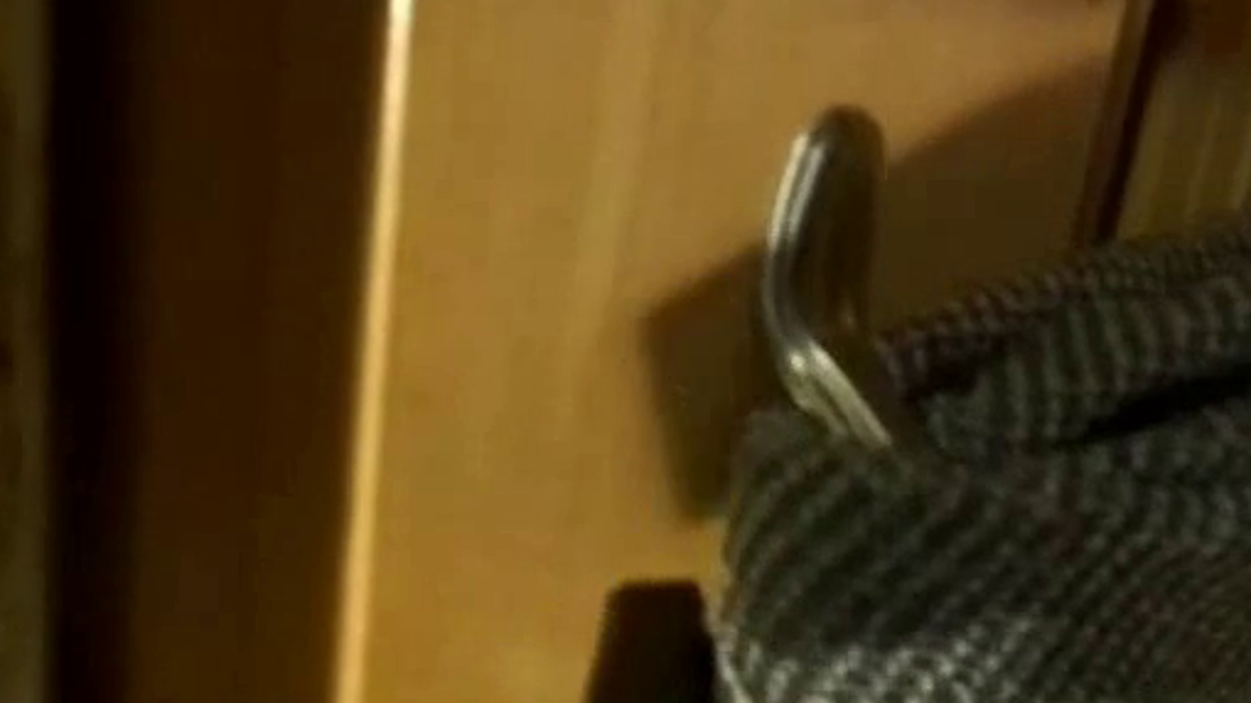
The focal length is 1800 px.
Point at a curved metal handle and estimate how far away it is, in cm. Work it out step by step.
Location: (831, 369)
Edge pixels: (808, 129), (847, 439)
Apparent size = sqrt((847 - 808)^2 + (439 - 129)^2) = 312 px
Physical size: about 3.2 cm
Distance = focal length * physical size / apparent size = 1800 * 3.2 / 312 = 18.5 cm
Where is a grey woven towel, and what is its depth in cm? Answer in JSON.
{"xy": [1203, 652], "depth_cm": 19.8}
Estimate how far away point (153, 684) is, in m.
0.16
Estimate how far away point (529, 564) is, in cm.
17.9
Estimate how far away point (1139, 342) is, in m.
0.21
